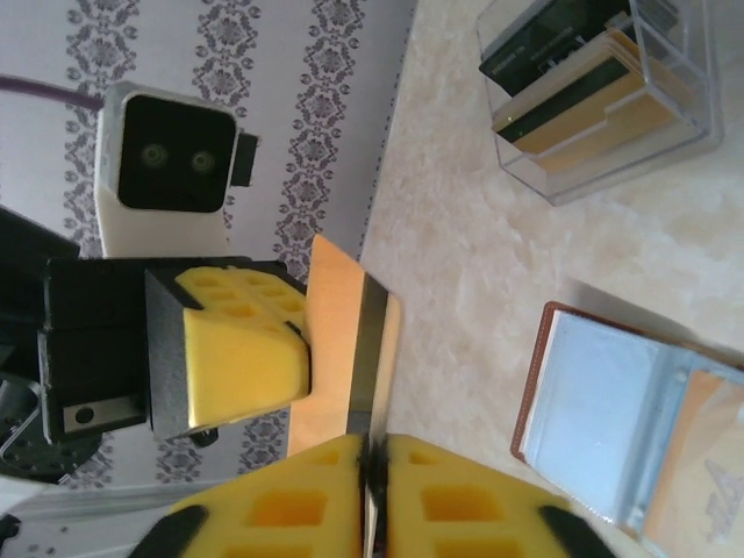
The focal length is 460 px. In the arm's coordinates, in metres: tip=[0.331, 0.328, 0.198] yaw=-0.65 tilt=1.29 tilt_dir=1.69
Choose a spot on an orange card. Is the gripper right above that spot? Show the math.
Orange card: pixel (698, 453)
Going straight down, the gripper lands: right of the image
Offset right in the image ≈ -0.048 m
Offset up in the image ≈ -0.005 m
Image right, in the arm's axes = (cos(yaw), sin(yaw)) = (cos(-0.65), sin(-0.65)) = (0.796, -0.605)
Image up, in the arm's axes = (-sin(yaw), cos(yaw)) = (0.605, 0.796)
Move = offset right * image right + offset up * image up = -0.048 * (0.796, -0.605) + (-0.005) * (0.605, 0.796) = (-0.041, 0.025) m
New position = tip + move = (0.331, 0.328) + (-0.041, 0.025) = (0.290, 0.353) m
Distance to move = sqrt((-0.041)^2 + 0.025^2) = 0.048 m
Lined up (within 0.02 m)? 0.048 >= 0.02, so no
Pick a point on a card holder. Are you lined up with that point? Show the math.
Card holder: pixel (628, 419)
Going straight down, the gripper lands: right of the image
Offset right in the image ≈ -0.078 m
Offset up in the image ≈ 0.010 m
Image right, in the arm's axes = (cos(yaw), sin(yaw)) = (cos(-0.65), sin(-0.65)) = (0.796, -0.605)
Image up, in the arm's axes = (-sin(yaw), cos(yaw)) = (0.605, 0.796)
Move = offset right * image right + offset up * image up = -0.078 * (0.796, -0.605) + 0.010 * (0.605, 0.796) = (-0.056, 0.055) m
New position = tip + move = (0.331, 0.328) + (-0.056, 0.055) = (0.275, 0.383) m
Distance to move = sqrt((-0.056)^2 + 0.055^2) = 0.078 m
Lined up (within 0.02 m)? 0.078 >= 0.02, so no
